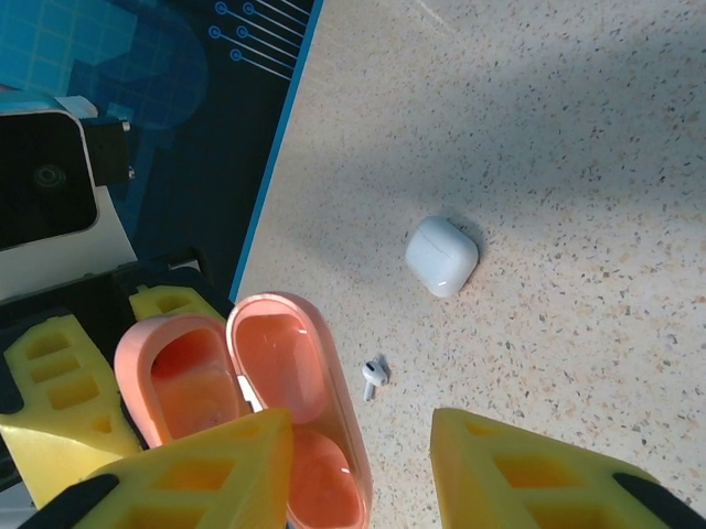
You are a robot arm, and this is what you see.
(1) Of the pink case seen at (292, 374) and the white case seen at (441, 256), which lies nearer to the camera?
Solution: pink case
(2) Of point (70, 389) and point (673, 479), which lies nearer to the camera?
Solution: point (70, 389)
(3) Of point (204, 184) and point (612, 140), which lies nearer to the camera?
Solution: point (612, 140)
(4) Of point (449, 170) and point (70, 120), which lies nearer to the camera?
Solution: point (70, 120)
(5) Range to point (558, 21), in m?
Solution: 0.269
